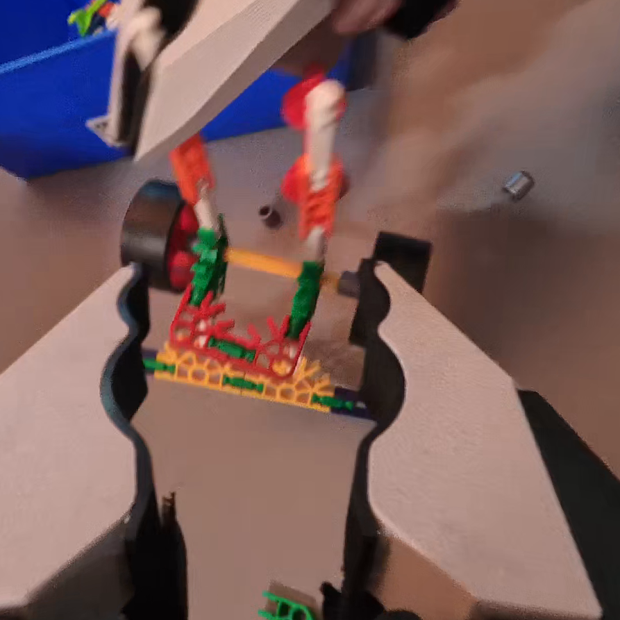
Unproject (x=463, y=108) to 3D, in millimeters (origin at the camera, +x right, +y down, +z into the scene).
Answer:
(75, -101, 296)

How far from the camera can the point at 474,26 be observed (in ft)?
1.03

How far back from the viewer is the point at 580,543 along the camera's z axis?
71mm

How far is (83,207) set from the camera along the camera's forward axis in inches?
15.18

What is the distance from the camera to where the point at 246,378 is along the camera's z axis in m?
0.21

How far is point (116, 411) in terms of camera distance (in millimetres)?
86

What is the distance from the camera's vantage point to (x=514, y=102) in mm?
286

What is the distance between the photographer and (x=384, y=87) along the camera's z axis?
32.1 cm

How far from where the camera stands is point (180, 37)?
135 millimetres

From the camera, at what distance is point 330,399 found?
8.77 inches
